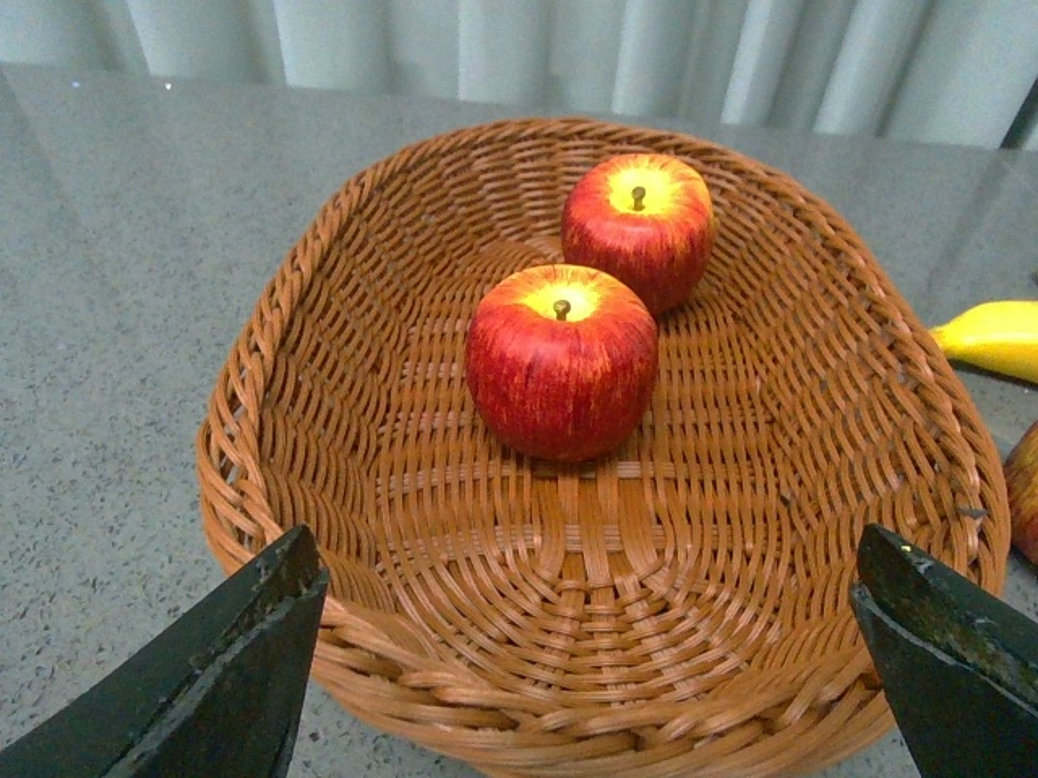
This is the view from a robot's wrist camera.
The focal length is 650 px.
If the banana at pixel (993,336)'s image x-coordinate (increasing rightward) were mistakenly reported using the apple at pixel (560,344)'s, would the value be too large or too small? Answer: Too small.
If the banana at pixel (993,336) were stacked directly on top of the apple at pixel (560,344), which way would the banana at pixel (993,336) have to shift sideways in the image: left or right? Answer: Left.
